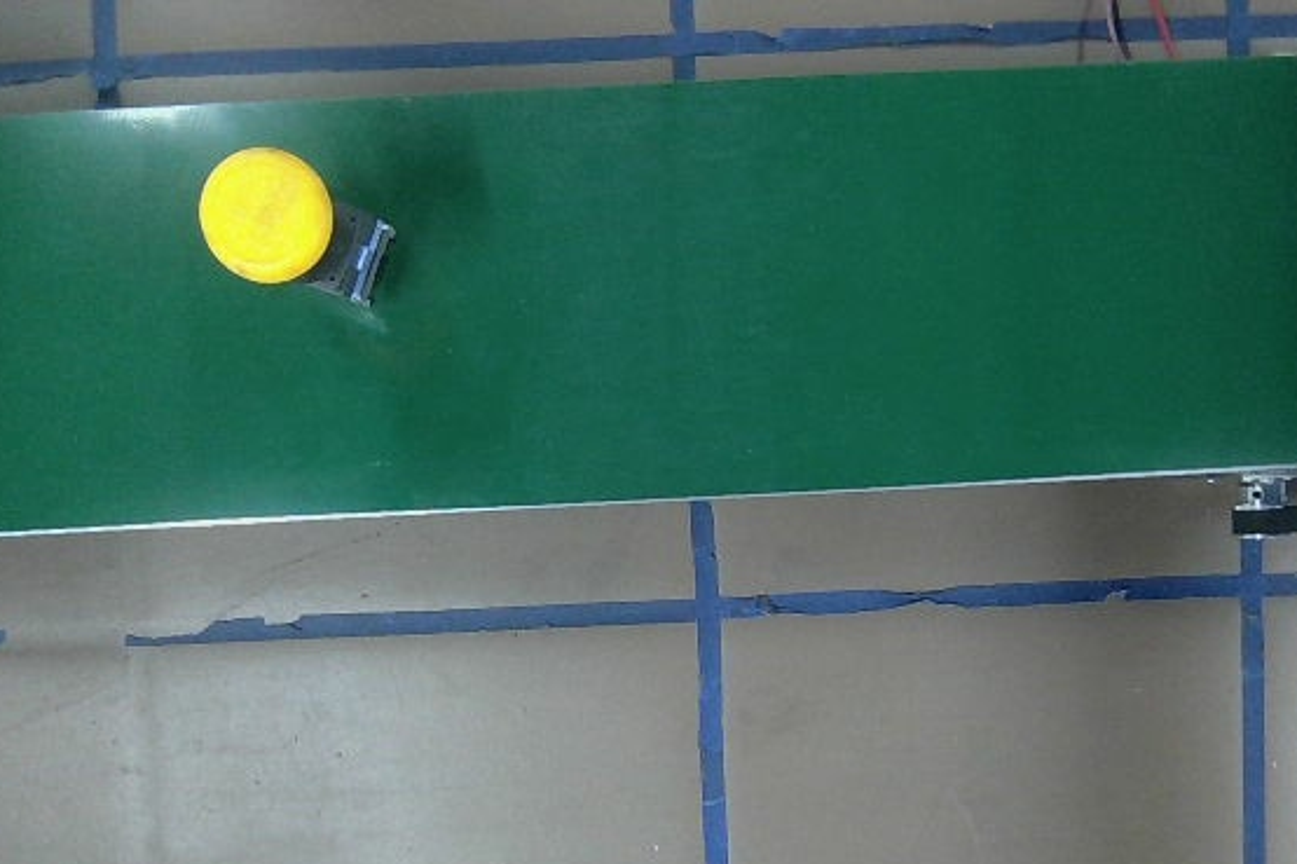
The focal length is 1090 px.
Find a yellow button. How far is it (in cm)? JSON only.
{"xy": [265, 204], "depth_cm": 35.6}
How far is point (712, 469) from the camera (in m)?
0.396
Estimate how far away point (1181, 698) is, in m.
0.481
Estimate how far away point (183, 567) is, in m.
0.469
